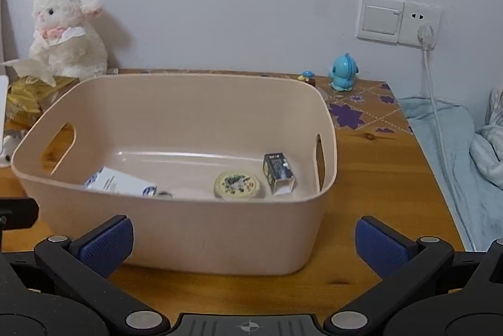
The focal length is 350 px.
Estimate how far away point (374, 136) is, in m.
0.519
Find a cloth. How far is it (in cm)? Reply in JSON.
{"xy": [491, 213], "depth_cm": 47.4}
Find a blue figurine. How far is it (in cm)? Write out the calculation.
Position in the image: (343, 70)
Endpoints: (337, 90), (350, 55)
Apparent size = sqrt((350 - 337)^2 + (90 - 55)^2) = 37 px
Actual size ≈ 7.1 cm
Depth = focal length * actual size / apparent size = 350 * 7.1 / 37 = 67.2 cm
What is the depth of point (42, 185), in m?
0.248
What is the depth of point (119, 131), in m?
0.454
